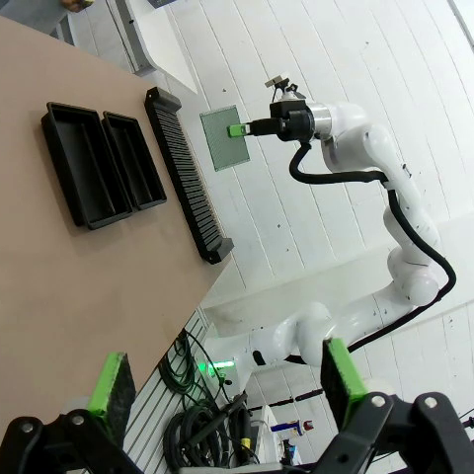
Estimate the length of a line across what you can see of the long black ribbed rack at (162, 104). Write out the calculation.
Actual size ≈ 47.5 cm
Edge pixels: (156, 87), (220, 261)
Size in the image = √((220 − 156)² + (261 − 87)²) = 185 px
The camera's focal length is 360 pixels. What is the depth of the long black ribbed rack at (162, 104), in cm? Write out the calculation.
Distance from the camera = focal length × actual size / size in the image = 360 × 47.5 / 185 = 92.4 cm
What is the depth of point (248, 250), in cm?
213.0
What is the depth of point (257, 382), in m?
2.208
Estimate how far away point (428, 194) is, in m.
1.911
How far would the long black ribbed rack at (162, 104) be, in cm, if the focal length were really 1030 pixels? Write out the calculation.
Distance from the camera = focal length × actual size / size in the image = 1030 × 47.5 / 185 = 264.5 cm
